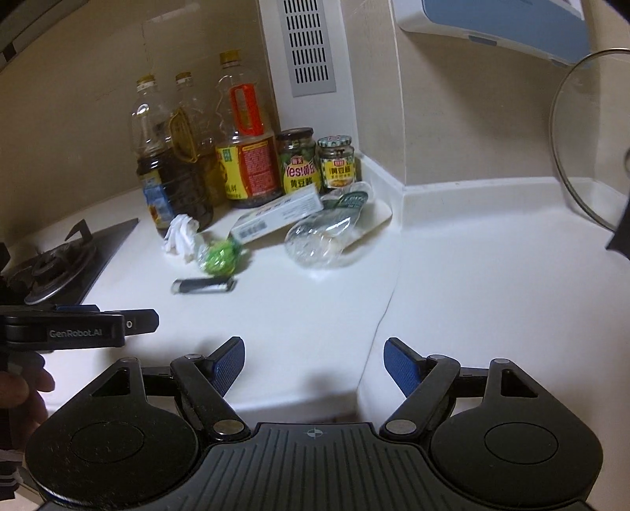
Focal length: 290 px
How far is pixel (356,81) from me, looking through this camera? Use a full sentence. From the lens, pixel (356,81) is about 0.438 m away.
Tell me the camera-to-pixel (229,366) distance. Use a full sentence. Looking through the camera, pixel (229,366) is about 0.110 m away.
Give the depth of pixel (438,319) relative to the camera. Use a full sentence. In camera coordinates, pixel (438,319) has a depth of 0.247 m.
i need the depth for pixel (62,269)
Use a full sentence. The camera is separated from pixel (62,269) by 0.410 m.
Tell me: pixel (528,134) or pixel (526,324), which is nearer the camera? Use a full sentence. Between pixel (528,134) and pixel (526,324), the one more in the foreground is pixel (526,324).
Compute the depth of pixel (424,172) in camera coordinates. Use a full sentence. The camera sees pixel (424,172) at a depth of 0.350 m.
